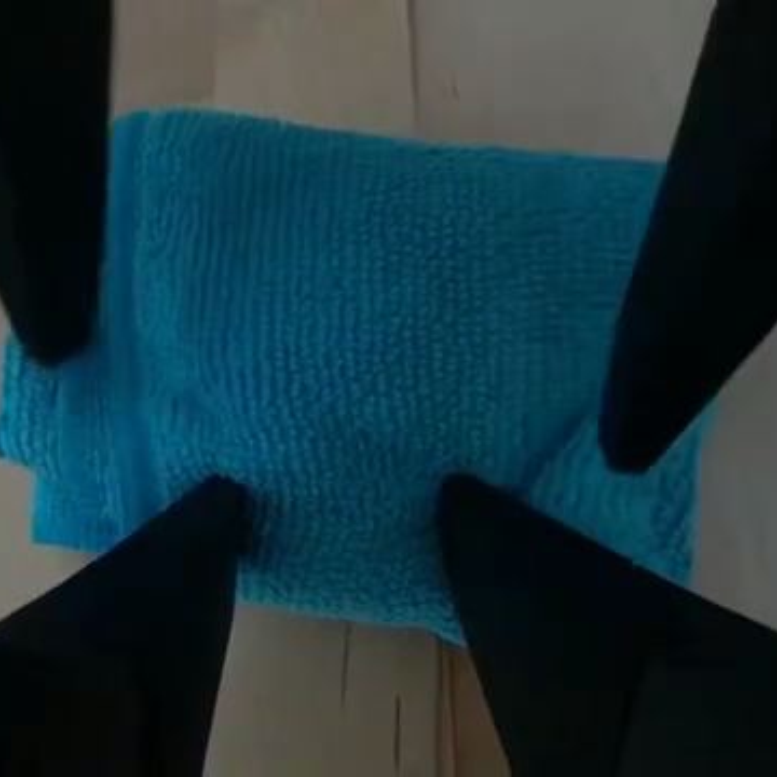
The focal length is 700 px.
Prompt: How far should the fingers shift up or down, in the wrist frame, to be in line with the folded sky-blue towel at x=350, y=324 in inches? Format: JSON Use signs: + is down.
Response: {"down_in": -1.1}

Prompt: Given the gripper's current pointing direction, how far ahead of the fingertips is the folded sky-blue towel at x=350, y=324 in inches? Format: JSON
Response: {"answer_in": 0.4}

